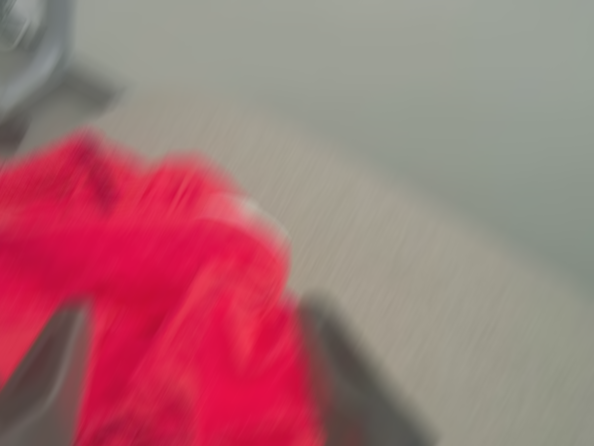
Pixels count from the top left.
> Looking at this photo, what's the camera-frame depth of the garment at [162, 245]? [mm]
240mm.
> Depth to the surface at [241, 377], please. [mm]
218mm.
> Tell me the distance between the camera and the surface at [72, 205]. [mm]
285mm.
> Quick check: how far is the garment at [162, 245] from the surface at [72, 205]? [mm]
83mm.
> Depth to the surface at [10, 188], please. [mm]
278mm.
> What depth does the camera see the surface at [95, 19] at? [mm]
775mm.
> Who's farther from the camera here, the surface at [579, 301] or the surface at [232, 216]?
The surface at [579, 301].
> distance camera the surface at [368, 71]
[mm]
708mm.
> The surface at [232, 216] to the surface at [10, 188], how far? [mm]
132mm.
